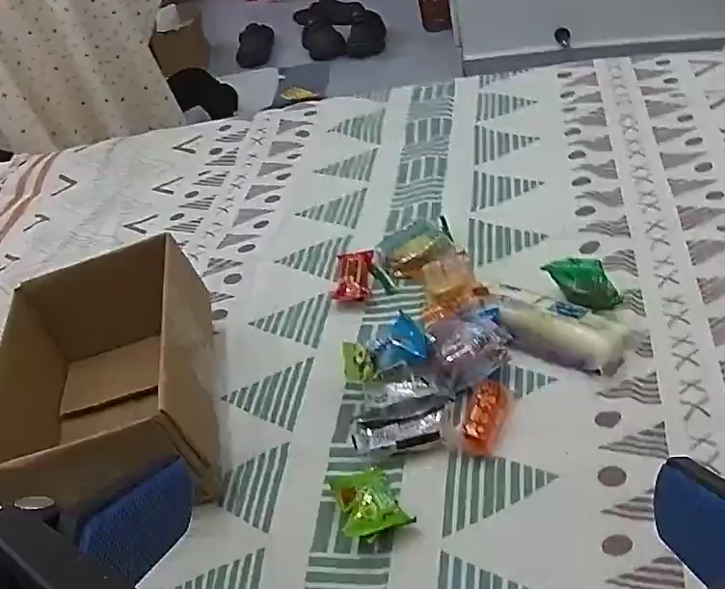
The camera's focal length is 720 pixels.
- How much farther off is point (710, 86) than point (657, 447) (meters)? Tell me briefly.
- Approximately 0.285 m.
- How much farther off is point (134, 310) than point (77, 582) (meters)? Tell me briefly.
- Approximately 0.529 m.
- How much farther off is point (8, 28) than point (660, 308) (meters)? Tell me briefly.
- Approximately 0.501 m.
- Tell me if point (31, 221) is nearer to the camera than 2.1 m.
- yep
